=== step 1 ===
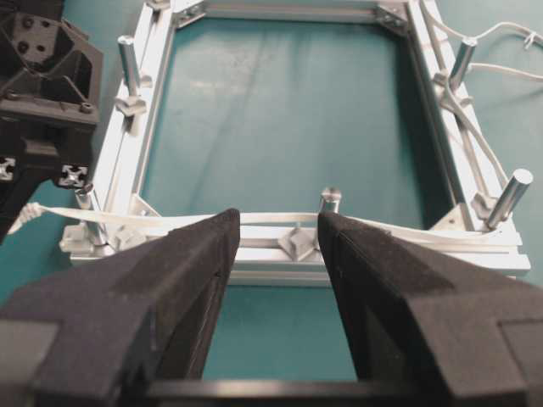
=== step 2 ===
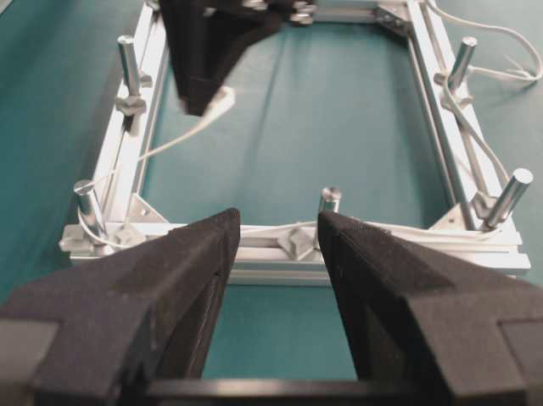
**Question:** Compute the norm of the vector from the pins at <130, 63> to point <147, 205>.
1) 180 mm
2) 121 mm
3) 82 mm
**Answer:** 2

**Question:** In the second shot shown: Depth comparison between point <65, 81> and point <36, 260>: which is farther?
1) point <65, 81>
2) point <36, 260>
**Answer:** 1

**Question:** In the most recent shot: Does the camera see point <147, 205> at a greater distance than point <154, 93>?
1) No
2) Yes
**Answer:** 1

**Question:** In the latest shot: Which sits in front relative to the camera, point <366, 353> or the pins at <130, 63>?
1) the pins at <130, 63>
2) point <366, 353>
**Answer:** 2

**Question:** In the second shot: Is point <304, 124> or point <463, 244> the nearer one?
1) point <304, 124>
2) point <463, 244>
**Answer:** 2

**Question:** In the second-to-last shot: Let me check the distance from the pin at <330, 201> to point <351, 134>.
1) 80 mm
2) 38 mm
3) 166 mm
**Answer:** 3

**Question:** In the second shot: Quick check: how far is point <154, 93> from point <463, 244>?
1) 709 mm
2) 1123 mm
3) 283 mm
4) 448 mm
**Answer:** 3

